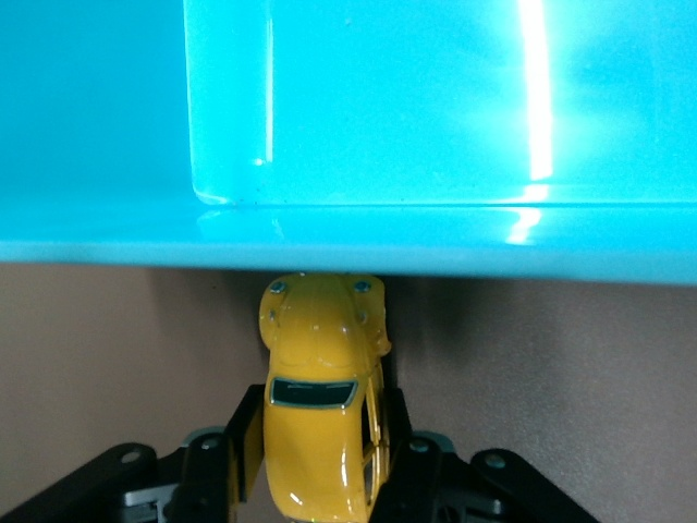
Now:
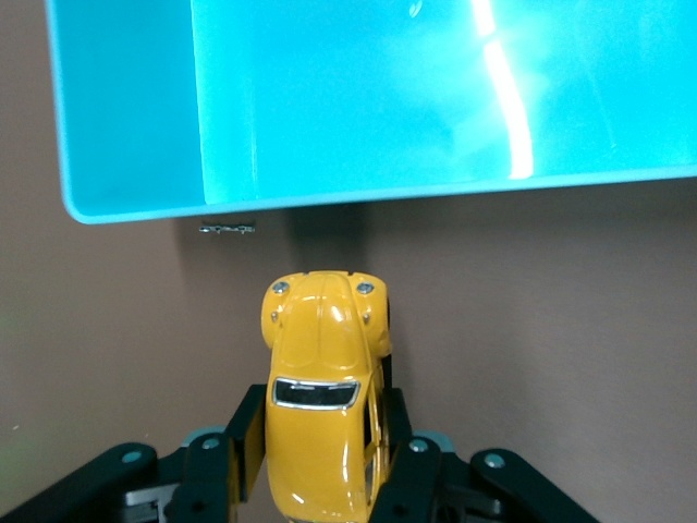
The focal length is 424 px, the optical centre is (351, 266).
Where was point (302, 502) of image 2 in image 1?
moved
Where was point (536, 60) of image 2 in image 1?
out of view
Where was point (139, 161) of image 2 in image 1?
[57, 115]
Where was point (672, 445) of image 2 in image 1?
out of view
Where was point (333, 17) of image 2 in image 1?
out of view
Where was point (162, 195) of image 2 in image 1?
[110, 184]
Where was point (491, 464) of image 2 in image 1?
on the gripper
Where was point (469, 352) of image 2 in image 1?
[648, 488]
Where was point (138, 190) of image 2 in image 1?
[54, 175]
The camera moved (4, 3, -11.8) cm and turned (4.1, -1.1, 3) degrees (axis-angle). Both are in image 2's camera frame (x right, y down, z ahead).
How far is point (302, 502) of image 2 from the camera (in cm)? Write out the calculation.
In image 1: it moved, so can't triangulate
Estimated depth ≈ 14.2 cm
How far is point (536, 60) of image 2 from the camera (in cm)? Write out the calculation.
In image 1: out of view, so can't triangulate
Estimated depth ≈ 23.7 cm
